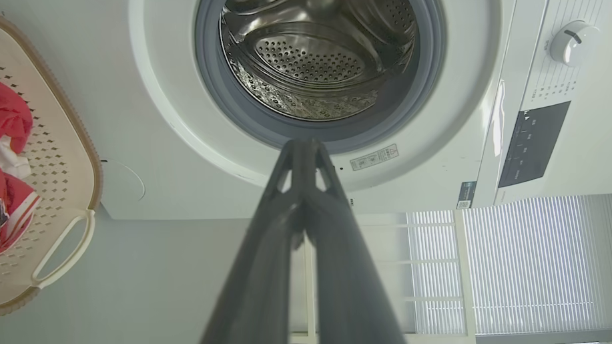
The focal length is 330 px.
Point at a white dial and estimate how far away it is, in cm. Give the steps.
Location: (573, 44)
Endpoints: (565, 63), (582, 21)
Span in the image = sqrt((582 - 565)^2 + (63 - 21)^2) = 45 px
Physical span ≈ 5.6 cm
Distance = focal length * physical span / span in the image = 330 * 5.6 / 45 = 41.1 cm
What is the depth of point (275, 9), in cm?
81.0
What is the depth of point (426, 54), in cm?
44.3
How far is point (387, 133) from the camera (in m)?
0.525
